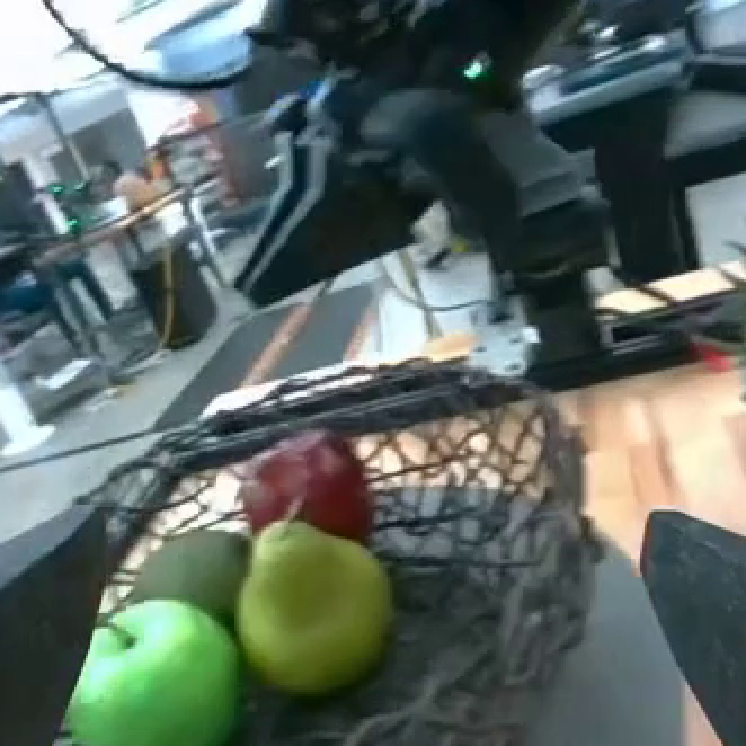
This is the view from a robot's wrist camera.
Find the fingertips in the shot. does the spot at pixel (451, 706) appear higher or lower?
Lower
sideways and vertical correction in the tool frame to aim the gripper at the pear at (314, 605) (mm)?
Left by 10 mm, down by 145 mm
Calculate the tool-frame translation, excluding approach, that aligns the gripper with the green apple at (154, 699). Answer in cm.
Left by 8.1 cm, down by 17.4 cm
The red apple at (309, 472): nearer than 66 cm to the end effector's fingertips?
Yep
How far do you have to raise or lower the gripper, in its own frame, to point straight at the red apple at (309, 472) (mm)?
Down by 121 mm
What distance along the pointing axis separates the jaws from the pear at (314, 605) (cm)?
19.2 cm
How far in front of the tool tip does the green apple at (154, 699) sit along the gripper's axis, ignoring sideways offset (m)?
0.162 m
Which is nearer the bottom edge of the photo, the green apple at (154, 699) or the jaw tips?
The green apple at (154, 699)
